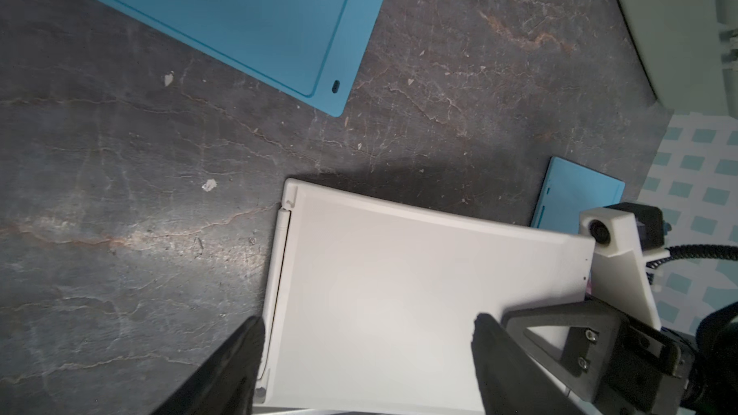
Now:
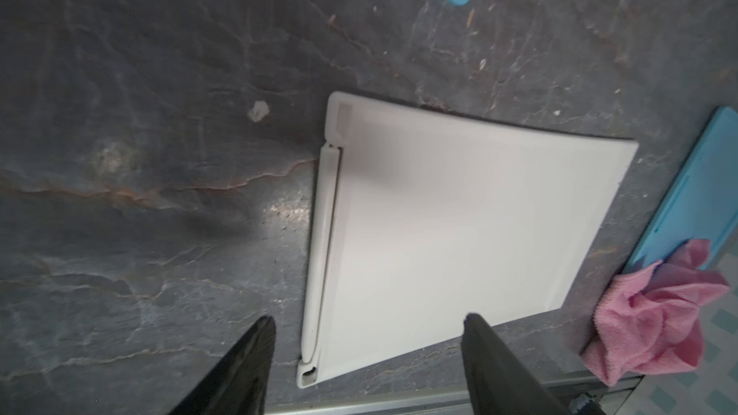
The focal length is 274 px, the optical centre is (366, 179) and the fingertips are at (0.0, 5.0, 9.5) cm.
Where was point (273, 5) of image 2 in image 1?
[219, 127]
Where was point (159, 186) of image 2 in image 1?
[141, 235]
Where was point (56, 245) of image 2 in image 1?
[69, 277]
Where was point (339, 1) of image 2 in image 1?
[259, 121]
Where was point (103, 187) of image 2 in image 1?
[105, 238]
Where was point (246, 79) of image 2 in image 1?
[202, 167]
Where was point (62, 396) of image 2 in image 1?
[53, 396]
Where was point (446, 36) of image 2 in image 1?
[331, 133]
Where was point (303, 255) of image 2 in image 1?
[242, 279]
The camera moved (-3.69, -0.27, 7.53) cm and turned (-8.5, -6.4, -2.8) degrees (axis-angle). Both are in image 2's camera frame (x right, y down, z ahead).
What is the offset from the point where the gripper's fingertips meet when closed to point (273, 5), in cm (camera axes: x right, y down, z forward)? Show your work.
In image 1: (219, 127)
Lens distortion: small
Corrected for the turn = (219, 127) rotated by (8.5, 6.4, 2.8) degrees = (255, 81)
Disparity in y = 81 - 5 = 76 px
Pixels from centre = 81 - 179 = -98 px
Depth = (focal length * move down - pixels from centre * move ahead) / disparity = (274 * (-0.27) - (-98) * 7.53) / 76 = (-73.98 - (-737.94)) / 76 = 663.96 / 76 = 8.7 cm
Right of the camera ~ -3.0 cm
Down from the camera ~ -5.2 cm
Offset = (right, down, depth) - fingertips = (-3.0, -5.2, 8.7) - (0.0, 5.0, 9.5) = (-3.0, -10.2, -0.8) cm
Would the fingertips close on that exact spot? no
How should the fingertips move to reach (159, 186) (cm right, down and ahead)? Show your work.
In image 1: (141, 235)
Lens distortion: small
Corrected for the turn = (141, 235) rotated by (8.5, 6.4, 2.8) degrees = (190, 182)
Disparity in x = 190 - 159 = 31 px
Pixels from centre = 190 - 366 = -176 px
Depth = (focal length * move right - pixels from centre * move ahead) / disparity = (274 * (-3.69) - (-176) * 7.53) / 31 = (-1011.06 - (-1325.28)) / 31 = 314.22 / 31 = 10.1 cm
Right of the camera = (x - centre x) * depth / focal length = (159 - 366) * 10.1 / 274 = -7.6 cm
Down from the camera = (y - centre y) * depth / focal length = (186 - 179) * 10.1 / 274 = 0.3 cm
Offset = (right, down, depth) - fingertips = (-7.6, 0.3, 10.1) - (0.0, 5.0, 9.5) = (-7.6, -4.7, 0.6) cm
Would the fingertips close on that exact spot? no
